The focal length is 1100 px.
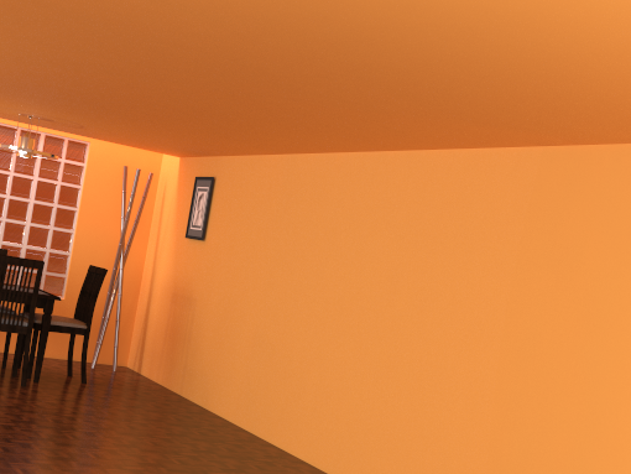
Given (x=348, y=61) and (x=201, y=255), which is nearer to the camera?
(x=348, y=61)

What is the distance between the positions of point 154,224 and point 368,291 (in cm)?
365

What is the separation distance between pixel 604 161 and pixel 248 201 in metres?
3.45

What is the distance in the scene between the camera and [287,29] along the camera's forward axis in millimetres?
3223

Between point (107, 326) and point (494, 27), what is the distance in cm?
629

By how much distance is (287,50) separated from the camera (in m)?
3.54

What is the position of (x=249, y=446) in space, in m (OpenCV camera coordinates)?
(-0.37, 1.18, 6.15)

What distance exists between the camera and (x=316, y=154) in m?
6.47

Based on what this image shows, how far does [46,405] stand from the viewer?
6.40m

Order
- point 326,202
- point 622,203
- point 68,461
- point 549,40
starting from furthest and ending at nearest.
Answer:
point 326,202 > point 68,461 > point 622,203 > point 549,40

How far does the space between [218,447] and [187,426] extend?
579 millimetres

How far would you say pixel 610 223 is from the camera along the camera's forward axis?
13.4 ft

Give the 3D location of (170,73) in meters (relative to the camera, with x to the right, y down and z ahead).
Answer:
(-0.58, -0.65, 4.48)

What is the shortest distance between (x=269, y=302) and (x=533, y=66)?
12.6 ft

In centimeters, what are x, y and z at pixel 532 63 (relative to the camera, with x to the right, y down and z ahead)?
(60, -48, 306)

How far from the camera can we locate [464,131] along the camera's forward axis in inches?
179

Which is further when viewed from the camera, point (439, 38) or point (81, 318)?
point (81, 318)

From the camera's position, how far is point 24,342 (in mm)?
7774

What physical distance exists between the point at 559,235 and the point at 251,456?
2.32 meters

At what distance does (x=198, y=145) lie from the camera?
7334 mm

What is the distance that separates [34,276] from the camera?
862cm

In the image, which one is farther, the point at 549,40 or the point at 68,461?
the point at 68,461

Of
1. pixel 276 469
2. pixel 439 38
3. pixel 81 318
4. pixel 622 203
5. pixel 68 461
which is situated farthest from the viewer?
pixel 81 318
